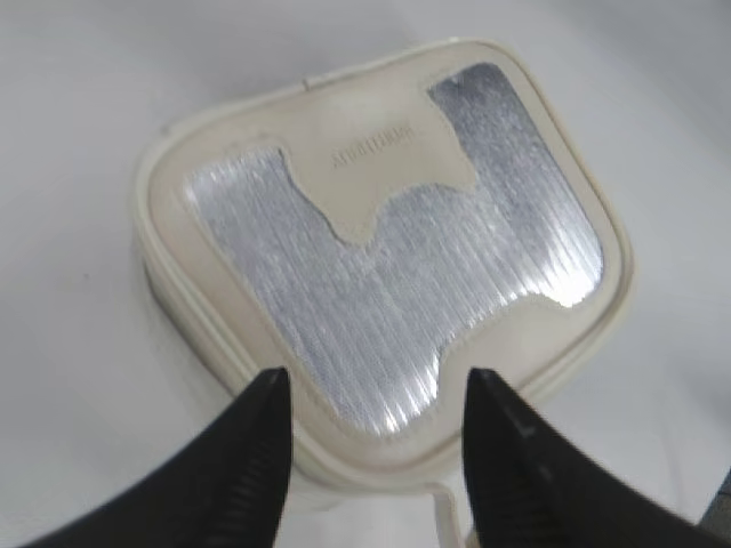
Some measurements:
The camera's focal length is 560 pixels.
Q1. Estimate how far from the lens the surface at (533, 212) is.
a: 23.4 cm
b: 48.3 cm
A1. a

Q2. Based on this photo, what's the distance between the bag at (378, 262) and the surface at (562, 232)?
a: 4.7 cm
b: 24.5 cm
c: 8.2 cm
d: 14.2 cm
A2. c

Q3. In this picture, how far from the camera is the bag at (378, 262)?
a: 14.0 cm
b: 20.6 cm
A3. b

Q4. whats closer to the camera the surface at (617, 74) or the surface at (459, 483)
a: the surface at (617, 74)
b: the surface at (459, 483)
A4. b

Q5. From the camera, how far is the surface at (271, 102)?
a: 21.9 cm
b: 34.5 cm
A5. a

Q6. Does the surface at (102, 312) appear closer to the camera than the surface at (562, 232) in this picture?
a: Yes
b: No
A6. b

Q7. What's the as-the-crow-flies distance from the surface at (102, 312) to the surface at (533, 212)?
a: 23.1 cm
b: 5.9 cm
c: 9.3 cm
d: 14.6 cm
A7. a

